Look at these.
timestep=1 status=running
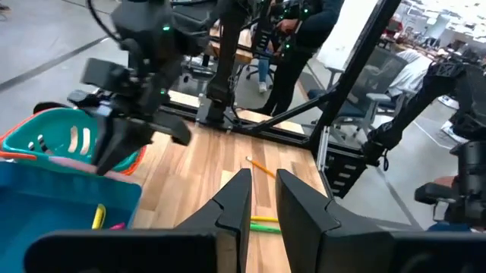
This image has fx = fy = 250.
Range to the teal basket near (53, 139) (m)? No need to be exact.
0.55
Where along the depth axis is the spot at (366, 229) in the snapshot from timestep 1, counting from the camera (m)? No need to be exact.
0.06
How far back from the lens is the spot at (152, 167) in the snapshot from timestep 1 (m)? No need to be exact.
0.61
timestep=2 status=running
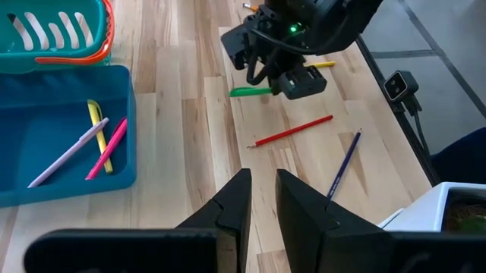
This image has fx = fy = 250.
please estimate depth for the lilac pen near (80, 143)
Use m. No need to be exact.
0.36
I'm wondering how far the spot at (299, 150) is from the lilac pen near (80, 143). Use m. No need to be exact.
0.35
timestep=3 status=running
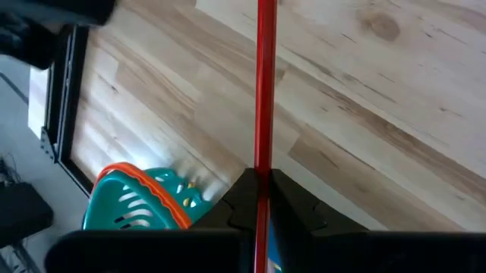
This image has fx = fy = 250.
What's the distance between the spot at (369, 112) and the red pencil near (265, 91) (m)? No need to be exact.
0.17
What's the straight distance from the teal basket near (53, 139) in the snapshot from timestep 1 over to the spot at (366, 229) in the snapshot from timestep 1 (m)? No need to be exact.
0.67
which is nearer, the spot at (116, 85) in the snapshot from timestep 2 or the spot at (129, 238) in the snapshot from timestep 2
spot at (129, 238) in the snapshot from timestep 2
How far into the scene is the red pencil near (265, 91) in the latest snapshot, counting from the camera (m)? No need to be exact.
0.09
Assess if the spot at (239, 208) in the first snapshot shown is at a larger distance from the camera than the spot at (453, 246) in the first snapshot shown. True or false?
True.
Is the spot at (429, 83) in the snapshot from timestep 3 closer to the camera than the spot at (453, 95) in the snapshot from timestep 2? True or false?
True.
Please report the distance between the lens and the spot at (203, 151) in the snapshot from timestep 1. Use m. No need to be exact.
0.72
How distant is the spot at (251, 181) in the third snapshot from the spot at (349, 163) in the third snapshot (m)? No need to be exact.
0.19
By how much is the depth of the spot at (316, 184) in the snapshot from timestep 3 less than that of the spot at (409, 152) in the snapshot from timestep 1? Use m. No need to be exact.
3.16
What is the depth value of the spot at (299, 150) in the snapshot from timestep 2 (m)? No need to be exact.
0.43
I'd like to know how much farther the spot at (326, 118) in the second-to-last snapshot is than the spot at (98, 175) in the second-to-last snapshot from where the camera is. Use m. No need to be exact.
0.10
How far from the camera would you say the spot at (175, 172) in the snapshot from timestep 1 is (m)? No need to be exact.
0.62
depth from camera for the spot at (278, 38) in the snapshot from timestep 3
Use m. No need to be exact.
0.26
